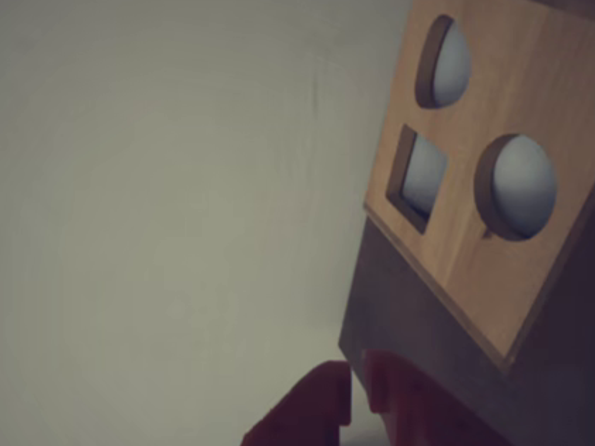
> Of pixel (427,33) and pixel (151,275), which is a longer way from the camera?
pixel (151,275)
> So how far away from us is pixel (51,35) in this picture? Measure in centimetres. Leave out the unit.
104.0
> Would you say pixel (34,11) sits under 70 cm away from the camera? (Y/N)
N.
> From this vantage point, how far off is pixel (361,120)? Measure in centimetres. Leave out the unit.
114.1
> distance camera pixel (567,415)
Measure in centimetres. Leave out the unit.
98.9
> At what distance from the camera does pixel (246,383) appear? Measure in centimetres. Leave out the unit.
119.1
